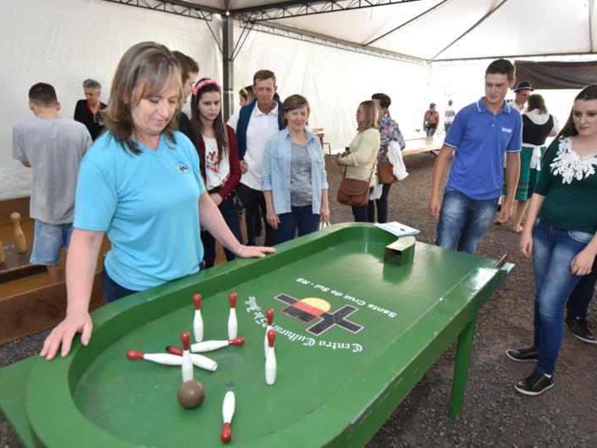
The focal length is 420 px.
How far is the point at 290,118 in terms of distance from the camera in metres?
3.15

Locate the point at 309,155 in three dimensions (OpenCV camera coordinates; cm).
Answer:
(8, -53, 326)

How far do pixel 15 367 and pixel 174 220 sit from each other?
667mm

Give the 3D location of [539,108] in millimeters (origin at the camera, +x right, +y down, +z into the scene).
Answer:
(3005, -1445, 5241)

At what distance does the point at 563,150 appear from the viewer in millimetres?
2238

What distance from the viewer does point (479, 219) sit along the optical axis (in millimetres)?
3145

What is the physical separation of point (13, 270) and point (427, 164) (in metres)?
10.4

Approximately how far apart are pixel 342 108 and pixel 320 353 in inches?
405

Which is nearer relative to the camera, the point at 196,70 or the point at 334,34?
the point at 196,70

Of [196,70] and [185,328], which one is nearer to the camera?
[185,328]

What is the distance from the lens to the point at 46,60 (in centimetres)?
526

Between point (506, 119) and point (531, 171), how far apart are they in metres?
3.08

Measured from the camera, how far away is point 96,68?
5.81 m

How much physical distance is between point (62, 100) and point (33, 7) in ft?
3.62

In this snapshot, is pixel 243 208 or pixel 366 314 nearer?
pixel 366 314

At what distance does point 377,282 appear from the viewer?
2030 millimetres

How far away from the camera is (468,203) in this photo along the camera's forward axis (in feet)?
10.2

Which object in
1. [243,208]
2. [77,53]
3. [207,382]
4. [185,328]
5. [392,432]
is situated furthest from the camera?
[77,53]

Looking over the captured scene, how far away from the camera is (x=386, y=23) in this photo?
10031 mm

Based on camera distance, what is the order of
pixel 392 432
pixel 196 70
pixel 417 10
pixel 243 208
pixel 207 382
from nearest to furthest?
pixel 207 382 → pixel 392 432 → pixel 196 70 → pixel 243 208 → pixel 417 10

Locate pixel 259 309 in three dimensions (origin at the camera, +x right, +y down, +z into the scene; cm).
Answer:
(-16, 35, 172)

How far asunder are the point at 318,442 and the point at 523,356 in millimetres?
2412

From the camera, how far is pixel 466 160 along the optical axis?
304 cm
